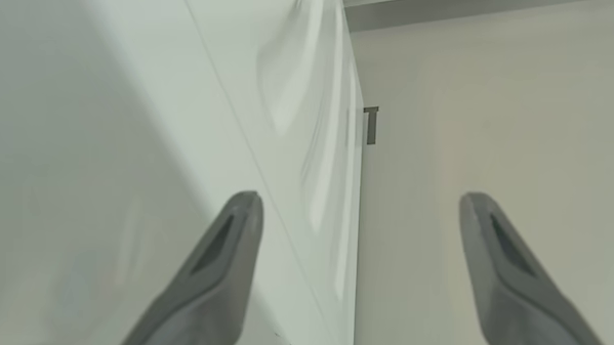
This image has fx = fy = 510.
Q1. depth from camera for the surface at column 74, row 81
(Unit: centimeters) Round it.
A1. 16 centimeters.

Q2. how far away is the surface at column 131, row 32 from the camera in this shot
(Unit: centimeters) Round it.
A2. 16 centimeters.

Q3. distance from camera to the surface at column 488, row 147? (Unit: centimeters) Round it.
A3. 63 centimeters.

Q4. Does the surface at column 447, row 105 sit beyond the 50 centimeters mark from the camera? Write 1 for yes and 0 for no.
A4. 1

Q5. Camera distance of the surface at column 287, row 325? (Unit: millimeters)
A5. 277 millimeters.

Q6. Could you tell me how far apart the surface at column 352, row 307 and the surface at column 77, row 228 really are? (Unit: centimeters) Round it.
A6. 31 centimeters.

